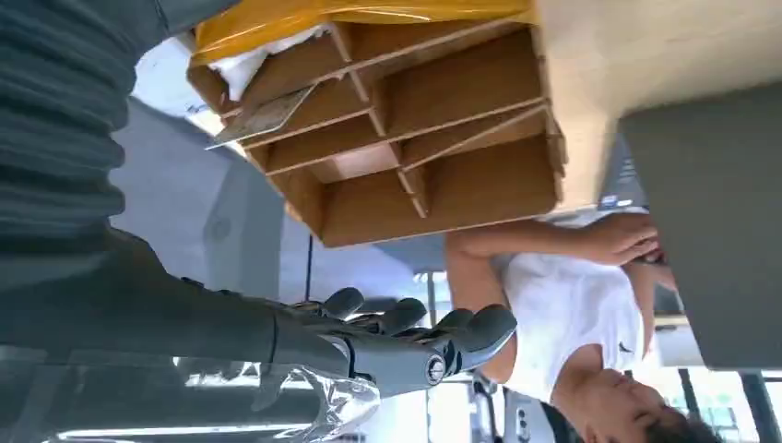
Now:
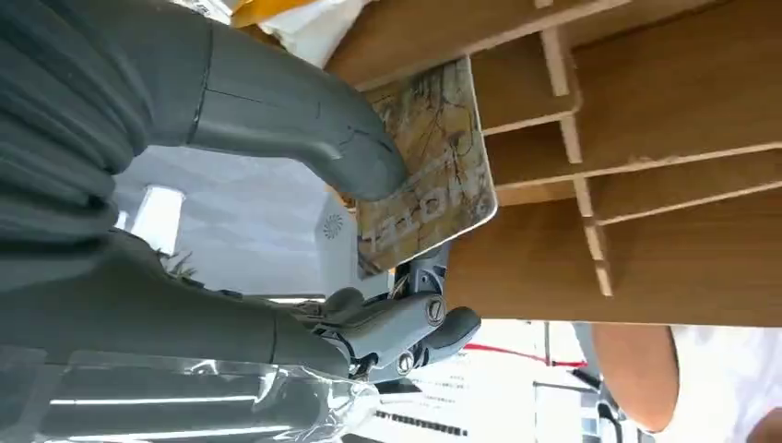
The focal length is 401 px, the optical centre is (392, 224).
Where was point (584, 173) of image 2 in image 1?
[381, 135]
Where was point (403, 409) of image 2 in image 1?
hidden
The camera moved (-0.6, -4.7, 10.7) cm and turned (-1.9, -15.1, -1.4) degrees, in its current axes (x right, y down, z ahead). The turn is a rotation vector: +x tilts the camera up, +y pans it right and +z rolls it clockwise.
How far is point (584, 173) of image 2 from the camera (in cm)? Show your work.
Same point in image 1: (381, 135)
Lens distortion: small
With the camera's turn undone = (381, 135) rotated by (1.9, 15.1, 1.4) degrees = (491, 119)
Parallax in x = 491 - 584 = -93 px
Pixels from centre = 491 - 392 = 99 px
Depth = (focal length * move right - pixels from centre * move ahead) / parallax = (401 * (-0.6) - 99 * 10.7) / (-93) = (-240.6 - 1059.3) / (-93) = -1299.9 / (-93) = 14.0 cm
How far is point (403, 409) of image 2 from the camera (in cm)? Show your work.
Same point in image 1: hidden, so can't triangulate
Depth by eye ~ 535.2 cm
